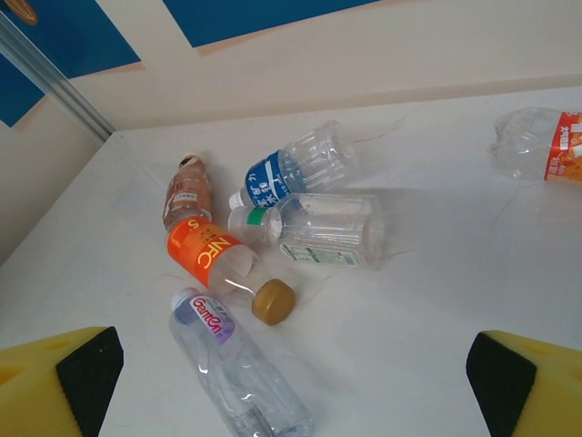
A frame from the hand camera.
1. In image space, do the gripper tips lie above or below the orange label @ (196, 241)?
Below
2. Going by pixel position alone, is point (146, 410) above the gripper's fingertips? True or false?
False
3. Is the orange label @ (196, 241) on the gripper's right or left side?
Left
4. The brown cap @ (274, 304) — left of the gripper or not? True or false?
True
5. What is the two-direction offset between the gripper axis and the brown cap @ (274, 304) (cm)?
Left: 1.6 centimetres, then down: 13.7 centimetres
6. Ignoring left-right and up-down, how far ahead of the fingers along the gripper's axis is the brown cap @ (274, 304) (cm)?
17.9 centimetres
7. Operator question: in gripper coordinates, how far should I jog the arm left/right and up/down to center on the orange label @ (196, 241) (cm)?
Left: 9.7 centimetres, then down: 11.2 centimetres
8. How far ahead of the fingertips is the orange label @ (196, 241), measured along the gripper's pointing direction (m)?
0.244 metres
